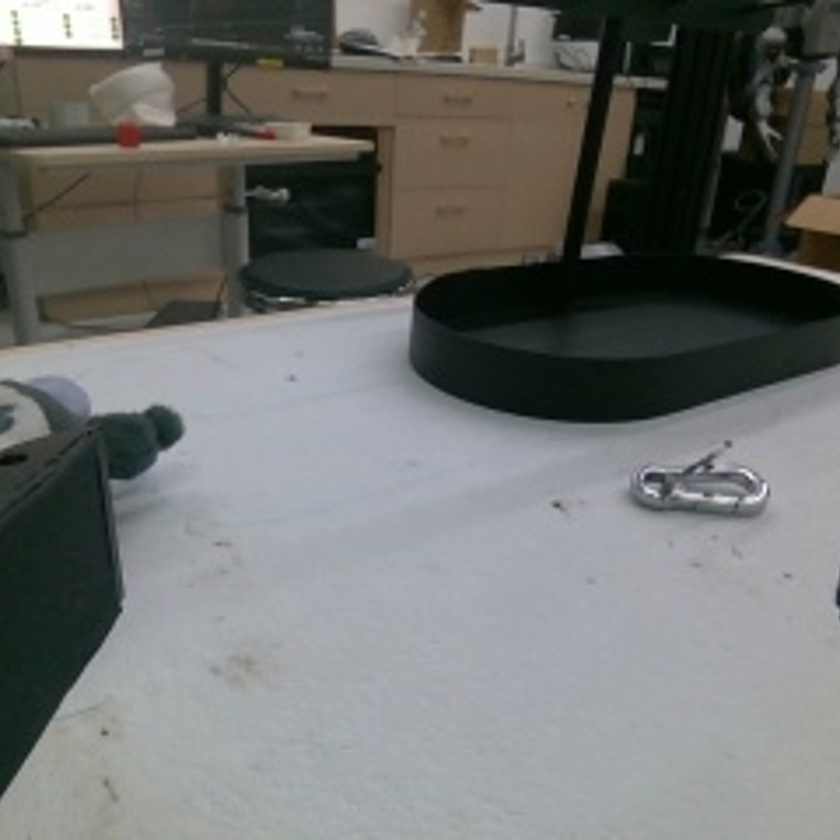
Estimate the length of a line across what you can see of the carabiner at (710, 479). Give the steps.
Actual span ≈ 4.8 cm
Endpoints: (631, 479), (761, 479)
Span in the image = 761 − 631 = 130 px
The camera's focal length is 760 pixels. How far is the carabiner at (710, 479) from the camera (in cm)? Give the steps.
Distance = focal length × actual span ÷ span in the image = 760 × 4.8 ÷ 130 = 28.1 cm
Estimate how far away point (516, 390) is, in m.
0.33
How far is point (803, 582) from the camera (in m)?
0.23
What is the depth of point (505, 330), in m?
0.45
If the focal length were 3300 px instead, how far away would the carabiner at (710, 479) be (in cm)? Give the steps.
Distance = focal length × actual span ÷ span in the image = 3300 × 4.8 ÷ 130 = 121.8 cm
